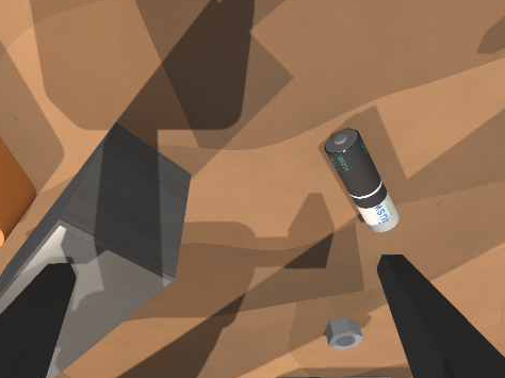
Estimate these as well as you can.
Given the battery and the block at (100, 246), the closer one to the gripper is the block.
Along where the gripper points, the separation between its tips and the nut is 0.048m.
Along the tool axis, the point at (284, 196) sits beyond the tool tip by 0.059m.
